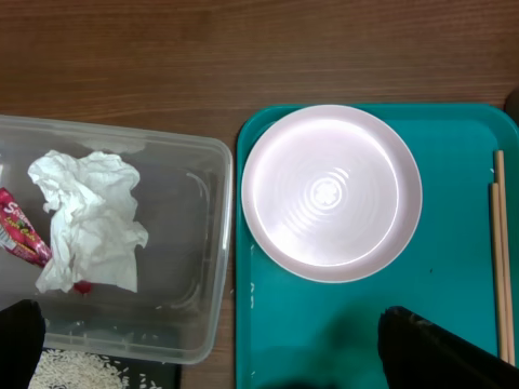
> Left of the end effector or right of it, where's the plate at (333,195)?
right
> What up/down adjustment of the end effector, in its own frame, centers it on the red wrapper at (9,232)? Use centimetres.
down by 11.7cm
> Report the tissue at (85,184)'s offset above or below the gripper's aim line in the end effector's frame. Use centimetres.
down by 7.1cm
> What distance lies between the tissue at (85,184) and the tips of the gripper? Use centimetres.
roughly 28.6cm
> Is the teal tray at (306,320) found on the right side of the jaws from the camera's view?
yes
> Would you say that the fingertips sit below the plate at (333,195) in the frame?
yes
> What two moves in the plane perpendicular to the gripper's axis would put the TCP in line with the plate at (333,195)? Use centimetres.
right by 13.2cm; down by 9.6cm
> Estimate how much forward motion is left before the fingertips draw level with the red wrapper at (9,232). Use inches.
roughly 9.0in
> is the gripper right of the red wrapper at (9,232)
yes
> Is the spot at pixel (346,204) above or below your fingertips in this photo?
above
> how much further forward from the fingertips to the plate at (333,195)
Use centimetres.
roughly 27.5cm
